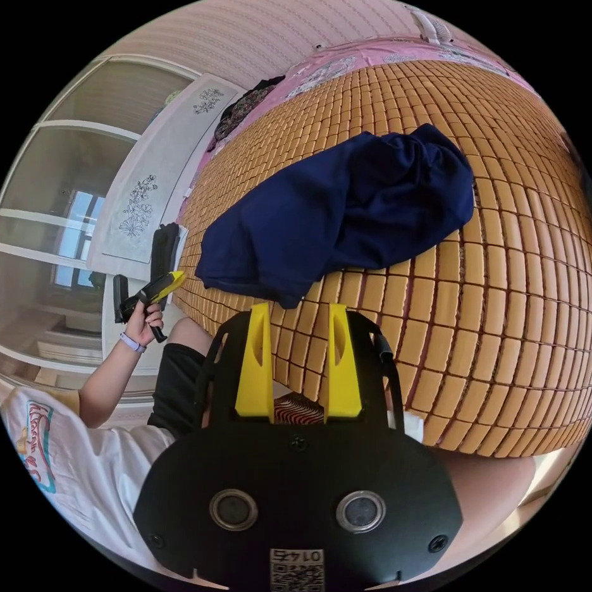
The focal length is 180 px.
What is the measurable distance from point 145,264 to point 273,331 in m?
1.00

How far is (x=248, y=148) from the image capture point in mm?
400

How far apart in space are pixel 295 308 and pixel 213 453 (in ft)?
0.55

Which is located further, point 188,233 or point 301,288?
point 188,233

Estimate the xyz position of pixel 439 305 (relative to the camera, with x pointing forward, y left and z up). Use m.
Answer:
(0.110, -0.111, -0.006)

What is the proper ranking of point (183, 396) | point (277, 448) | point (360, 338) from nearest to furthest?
point (277, 448), point (360, 338), point (183, 396)

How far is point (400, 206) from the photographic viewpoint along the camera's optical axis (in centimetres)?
12.6

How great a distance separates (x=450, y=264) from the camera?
0.353 feet

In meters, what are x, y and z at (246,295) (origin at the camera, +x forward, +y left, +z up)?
(0.257, 0.074, 0.001)

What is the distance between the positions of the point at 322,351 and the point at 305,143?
343mm

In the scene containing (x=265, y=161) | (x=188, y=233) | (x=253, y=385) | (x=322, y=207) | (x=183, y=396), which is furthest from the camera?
(x=188, y=233)

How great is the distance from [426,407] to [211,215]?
1.869ft

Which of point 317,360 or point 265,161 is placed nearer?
point 317,360

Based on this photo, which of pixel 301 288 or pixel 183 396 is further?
pixel 183 396

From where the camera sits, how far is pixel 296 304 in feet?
0.64

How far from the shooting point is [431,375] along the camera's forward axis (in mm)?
104

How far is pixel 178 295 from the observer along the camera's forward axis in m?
0.54

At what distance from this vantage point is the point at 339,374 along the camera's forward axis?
0.07 m

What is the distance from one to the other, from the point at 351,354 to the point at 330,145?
0.996 feet

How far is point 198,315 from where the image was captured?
382mm

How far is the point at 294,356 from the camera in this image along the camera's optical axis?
7.38 inches

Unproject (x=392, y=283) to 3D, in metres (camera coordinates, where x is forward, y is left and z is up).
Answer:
(0.138, -0.082, 0.011)
